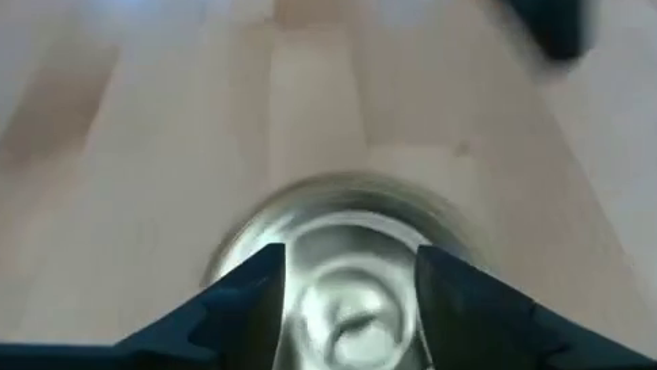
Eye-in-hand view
Q1. How far are the point at (232, 121) and the point at (373, 281) from each other in cm? Number only.
A1. 11.0

Q2. From the camera's point of view, is the point at (7, 137) or the point at (560, 235) farther away?
A2. point at (7, 137)

Q3. Which has the larger distance to the camera, the point at (191, 11) or the point at (182, 203)?
A3. point at (191, 11)

Q4. Which is further into the scene, the point at (373, 281) or the point at (46, 160)?
A4. point at (46, 160)

Q5. How far into the scene is the point at (232, 121), counting from the camera in cm? Number only.
A5. 22.1

